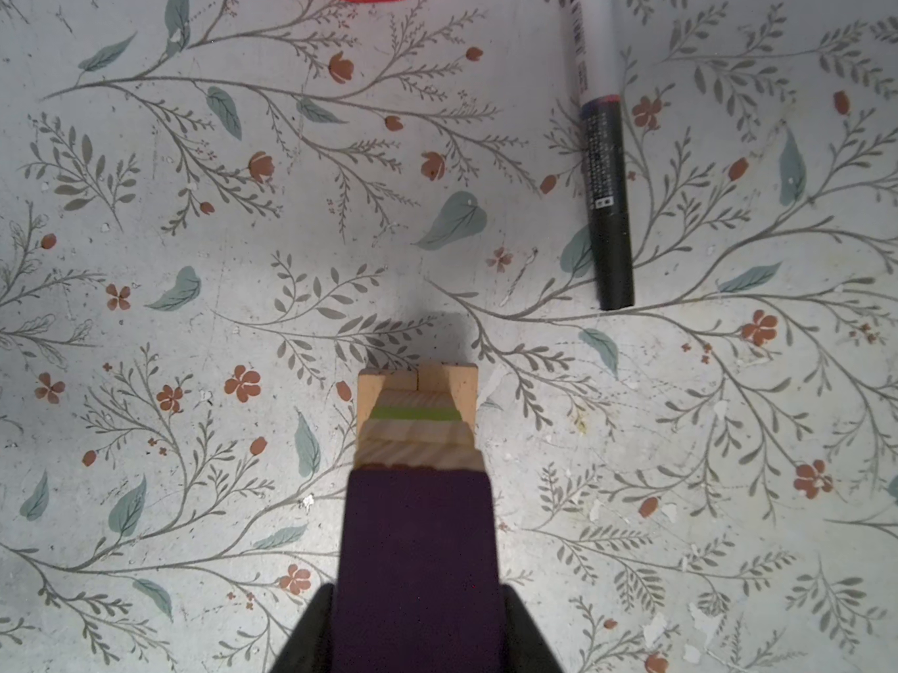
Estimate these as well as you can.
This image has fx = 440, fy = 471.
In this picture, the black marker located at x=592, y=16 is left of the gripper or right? Should be right.
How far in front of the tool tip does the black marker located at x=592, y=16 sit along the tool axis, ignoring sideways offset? It's 15.4 cm.
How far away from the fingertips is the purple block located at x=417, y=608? It's 1.8 cm.
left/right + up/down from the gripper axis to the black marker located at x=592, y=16 It's 7.3 cm right and 12.2 cm up in the gripper's frame.
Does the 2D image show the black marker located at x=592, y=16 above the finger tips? Yes.
